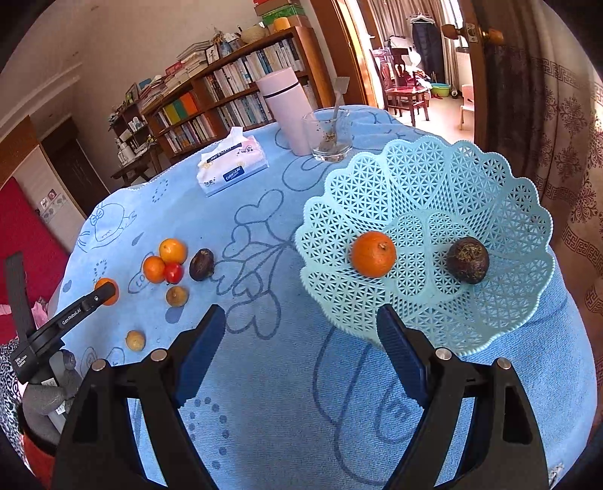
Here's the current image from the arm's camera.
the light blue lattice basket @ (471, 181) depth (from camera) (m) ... 0.178
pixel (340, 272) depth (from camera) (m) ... 0.191
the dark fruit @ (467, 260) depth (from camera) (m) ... 0.141
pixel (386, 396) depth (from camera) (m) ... 0.128
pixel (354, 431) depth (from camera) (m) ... 0.118
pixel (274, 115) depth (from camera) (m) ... 0.343
